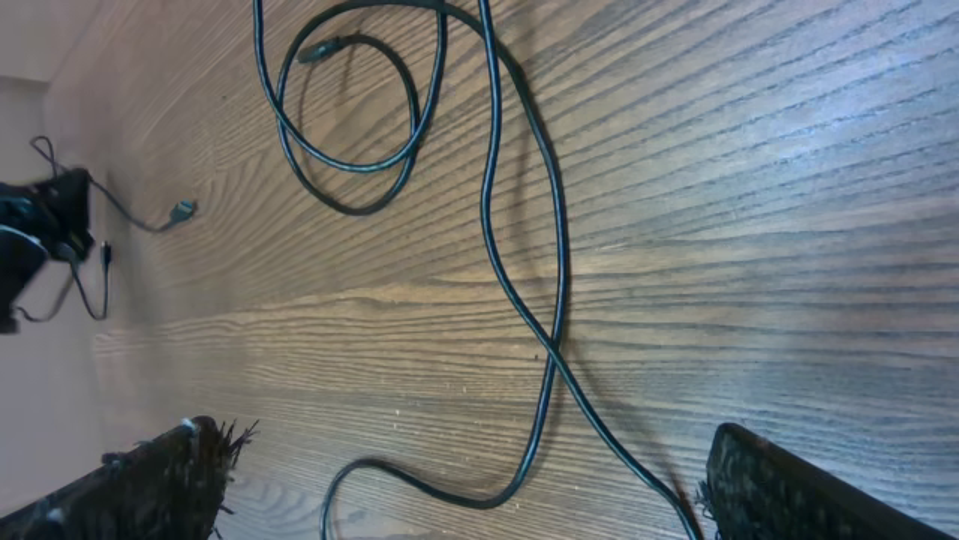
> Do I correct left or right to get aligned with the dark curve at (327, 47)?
left
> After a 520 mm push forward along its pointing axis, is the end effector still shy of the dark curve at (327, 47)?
no
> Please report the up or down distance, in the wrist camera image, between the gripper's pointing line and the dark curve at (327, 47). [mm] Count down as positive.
-71
